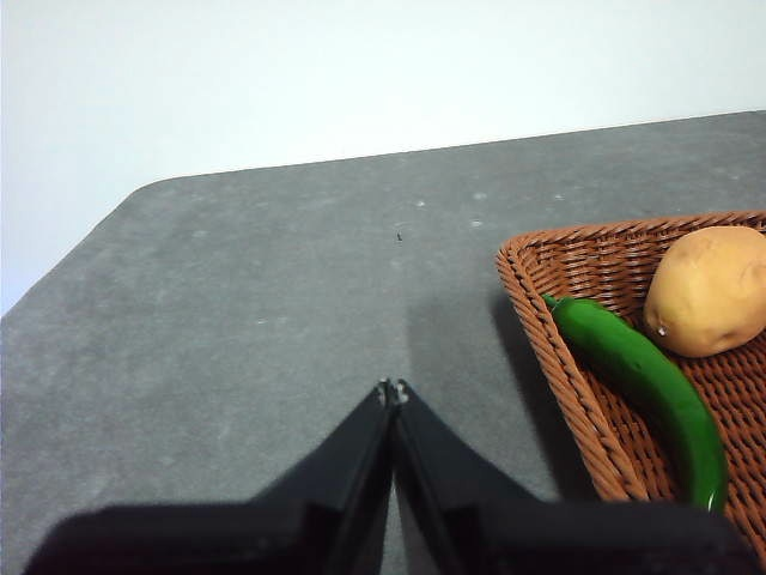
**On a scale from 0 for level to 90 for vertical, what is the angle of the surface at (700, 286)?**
35°.

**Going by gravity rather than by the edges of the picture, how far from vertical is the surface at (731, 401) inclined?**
88°.

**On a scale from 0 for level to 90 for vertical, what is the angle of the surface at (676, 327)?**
86°.

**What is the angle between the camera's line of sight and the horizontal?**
30°.

